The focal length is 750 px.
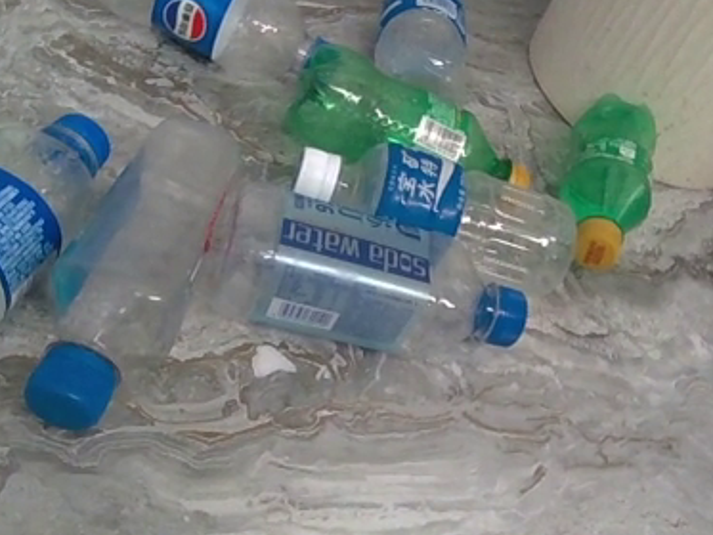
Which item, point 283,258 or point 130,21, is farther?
point 130,21

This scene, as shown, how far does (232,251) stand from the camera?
1.164 feet

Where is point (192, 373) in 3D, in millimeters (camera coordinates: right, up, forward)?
(-76, -50, 352)

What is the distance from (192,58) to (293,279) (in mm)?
216

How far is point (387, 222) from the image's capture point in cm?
37.9

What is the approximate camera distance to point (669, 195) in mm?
601

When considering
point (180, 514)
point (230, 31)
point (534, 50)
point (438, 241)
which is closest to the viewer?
point (180, 514)

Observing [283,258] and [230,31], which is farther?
[230,31]

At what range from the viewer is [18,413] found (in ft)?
1.027

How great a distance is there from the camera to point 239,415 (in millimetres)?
347

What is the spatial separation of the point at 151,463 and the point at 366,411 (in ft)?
0.349

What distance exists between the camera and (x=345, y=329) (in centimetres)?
36.6

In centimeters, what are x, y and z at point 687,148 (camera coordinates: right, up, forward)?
(25.9, 9.3, 57.7)

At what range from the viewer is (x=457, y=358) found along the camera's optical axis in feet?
1.357

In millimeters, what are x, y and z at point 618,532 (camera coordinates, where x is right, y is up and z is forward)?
(137, -138, 377)

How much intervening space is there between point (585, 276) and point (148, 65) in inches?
12.31

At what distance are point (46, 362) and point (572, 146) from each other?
0.388 meters

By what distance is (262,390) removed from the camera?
359mm

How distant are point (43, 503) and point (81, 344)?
0.208 ft

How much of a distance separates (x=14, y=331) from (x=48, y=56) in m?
0.192

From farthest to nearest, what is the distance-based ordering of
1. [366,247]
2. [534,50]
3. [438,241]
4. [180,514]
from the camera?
[534,50], [438,241], [366,247], [180,514]

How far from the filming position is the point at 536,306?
1.518ft

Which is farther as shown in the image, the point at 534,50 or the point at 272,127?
the point at 534,50
